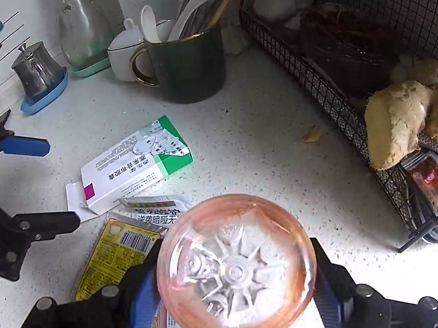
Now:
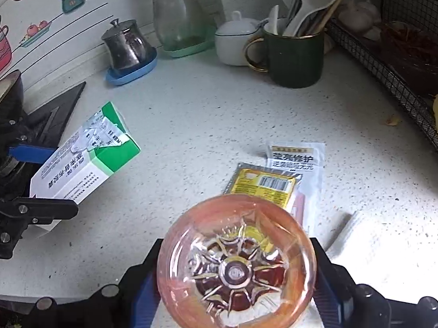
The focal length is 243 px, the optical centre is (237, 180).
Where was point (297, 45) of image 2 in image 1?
[183, 50]
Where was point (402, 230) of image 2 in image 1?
hidden
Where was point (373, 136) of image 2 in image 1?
[281, 161]
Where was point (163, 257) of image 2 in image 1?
on the gripper
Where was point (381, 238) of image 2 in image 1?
hidden
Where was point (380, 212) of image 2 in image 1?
hidden
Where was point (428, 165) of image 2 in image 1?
[362, 196]
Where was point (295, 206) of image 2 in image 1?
hidden
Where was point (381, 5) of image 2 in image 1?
out of view
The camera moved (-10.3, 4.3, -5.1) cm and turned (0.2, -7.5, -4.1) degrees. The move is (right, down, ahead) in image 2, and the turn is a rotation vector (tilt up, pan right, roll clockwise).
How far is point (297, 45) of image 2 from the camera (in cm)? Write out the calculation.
Match in image 1: (183, 50)
Lens distortion: too large to triangulate
Depth by eye ≈ 29.5 cm
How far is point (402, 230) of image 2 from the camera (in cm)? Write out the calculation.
Match in image 1: hidden, so can't triangulate
Depth by eye ≈ 20.3 cm
